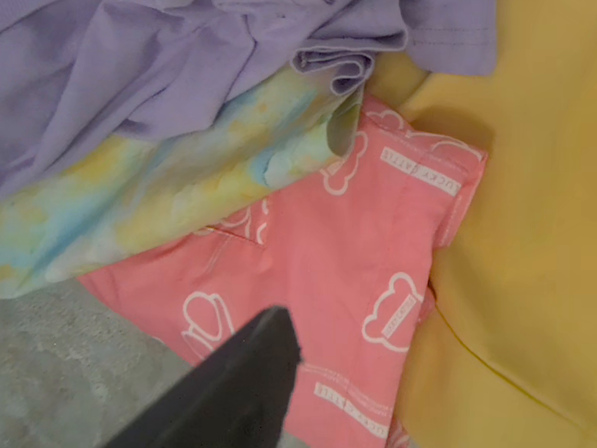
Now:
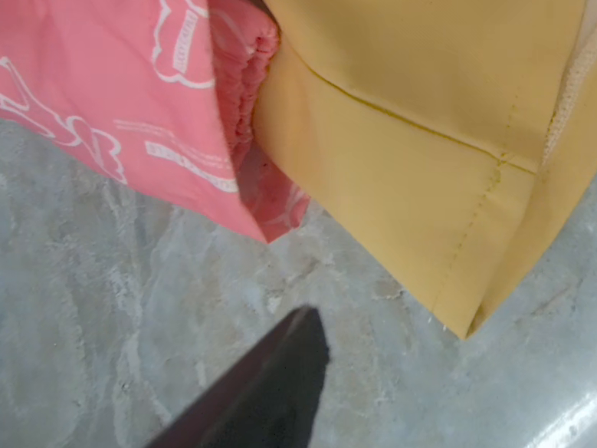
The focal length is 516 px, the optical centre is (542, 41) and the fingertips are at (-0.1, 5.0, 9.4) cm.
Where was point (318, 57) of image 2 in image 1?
[467, 333]
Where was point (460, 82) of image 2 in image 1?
[562, 364]
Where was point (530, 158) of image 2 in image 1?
out of view
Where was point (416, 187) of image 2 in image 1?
out of view
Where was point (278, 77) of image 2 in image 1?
[421, 338]
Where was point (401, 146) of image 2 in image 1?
[516, 412]
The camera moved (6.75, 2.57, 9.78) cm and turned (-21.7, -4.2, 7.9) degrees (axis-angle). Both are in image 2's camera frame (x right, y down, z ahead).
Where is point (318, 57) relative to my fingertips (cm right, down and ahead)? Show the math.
In image 1: (467, 333)
Lens distortion: small
With the camera's turn undone = (467, 333) rotated by (21.7, 4.2, -7.9) degrees = (535, 115)
Disparity in x = 535 - 318 = 217 px
Pixels from centre = 535 - 542 = -7 px
Depth = (focal length · move right - pixels from centre · move ahead) / disparity = (516 · 6.75 - (-7) · 9.78) / 217 = (3483 - (-68.46)) / 217 = 3551.46 / 217 = 16.4 cm
Right of the camera = (x - centre x) · depth / focal length = (318 - 542) · 16.4 / 516 = -7.1 cm
Down from the camera = (y - centre y) · depth / focal length = (57 - 41) · 16.4 / 516 = 0.5 cm
From the fingertips = (right, down, depth) - fingertips = (-7.1, 0.5, 16.4) - (-0.1, 5.0, 9.4) = (-7.0, -4.5, 7.0) cm
Between the fingers? no
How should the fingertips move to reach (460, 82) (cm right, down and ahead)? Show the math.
In image 1: (562, 364)
Lens distortion: small
With the camera's turn undone = (562, 364) rotated by (21.7, 4.2, -7.9) degrees = (621, 130)
Disparity in x = 621 - 460 = 161 px
Pixels from centre = 621 - 542 = 79 px
Depth = (focal length · move right - pixels from centre · move ahead) / disparity = (516 · 6.75 - 79 · 9.78) / 161 = (3483 - 772.62) / 161 = 2710.38 / 161 = 16.8 cm
Right of the camera = (x - centre x) · depth / focal length = (460 - 542) · 16.8 / 516 = -2.7 cm
Down from the camera = (y - centre y) · depth / focal length = (82 - 41) · 16.8 / 516 = 1.3 cm
From the fingertips = (right, down, depth) - fingertips = (-2.7, 1.3, 16.8) - (-0.1, 5.0, 9.4) = (-2.6, -3.7, 7.4) cm
Between the fingers? no
